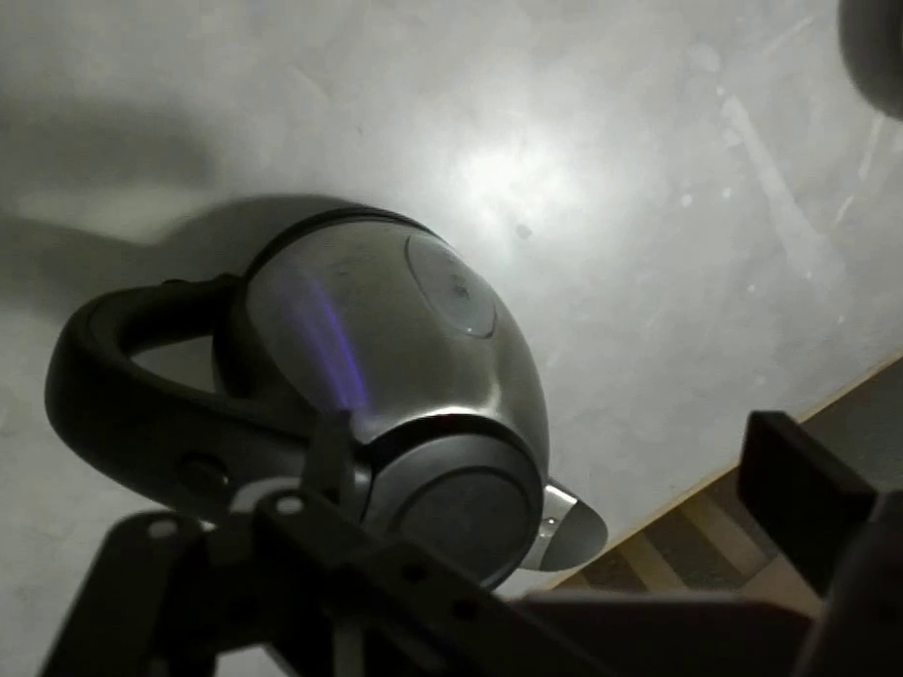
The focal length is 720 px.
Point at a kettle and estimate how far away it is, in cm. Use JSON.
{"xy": [367, 335], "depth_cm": 27.7}
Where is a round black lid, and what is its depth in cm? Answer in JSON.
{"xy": [459, 489], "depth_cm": 25.0}
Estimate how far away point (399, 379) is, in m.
0.258
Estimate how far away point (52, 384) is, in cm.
24.8
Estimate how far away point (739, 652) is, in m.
0.086
